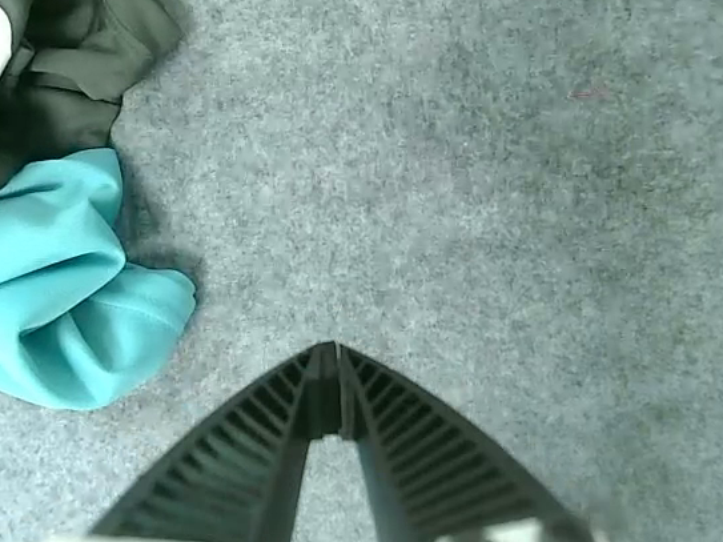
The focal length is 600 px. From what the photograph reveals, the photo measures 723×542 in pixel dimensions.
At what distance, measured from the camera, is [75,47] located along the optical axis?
0.796 ft

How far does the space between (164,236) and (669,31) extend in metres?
0.226

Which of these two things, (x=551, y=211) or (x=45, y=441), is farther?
(x=45, y=441)

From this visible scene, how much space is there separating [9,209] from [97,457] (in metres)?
0.120

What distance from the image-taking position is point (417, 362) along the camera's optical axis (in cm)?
26.0

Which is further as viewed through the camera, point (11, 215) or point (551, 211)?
point (551, 211)

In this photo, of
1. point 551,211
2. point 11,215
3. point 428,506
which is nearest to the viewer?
point 428,506

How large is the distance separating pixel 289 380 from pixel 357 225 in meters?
0.146

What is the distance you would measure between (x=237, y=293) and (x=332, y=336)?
45 mm

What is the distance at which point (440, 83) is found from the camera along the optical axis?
0.814 feet

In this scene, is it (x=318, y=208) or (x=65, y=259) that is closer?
(x=65, y=259)

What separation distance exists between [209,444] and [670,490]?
0.230 meters

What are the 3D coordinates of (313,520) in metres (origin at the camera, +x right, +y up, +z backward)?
(-0.021, -0.110, -0.270)

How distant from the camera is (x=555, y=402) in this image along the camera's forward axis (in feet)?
0.839

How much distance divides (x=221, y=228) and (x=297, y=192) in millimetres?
37

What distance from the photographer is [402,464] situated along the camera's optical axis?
0.090 metres

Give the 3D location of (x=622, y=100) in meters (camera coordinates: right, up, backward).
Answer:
(0.106, 0.069, -0.242)

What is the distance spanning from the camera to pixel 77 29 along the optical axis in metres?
0.245

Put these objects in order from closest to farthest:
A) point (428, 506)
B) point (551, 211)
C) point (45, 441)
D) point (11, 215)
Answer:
point (428, 506) < point (11, 215) < point (551, 211) < point (45, 441)

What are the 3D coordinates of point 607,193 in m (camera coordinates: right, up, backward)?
(0.101, 0.032, -0.246)

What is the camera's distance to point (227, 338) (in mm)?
267

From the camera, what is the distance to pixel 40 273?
0.228 m

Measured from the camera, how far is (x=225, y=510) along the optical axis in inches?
3.27
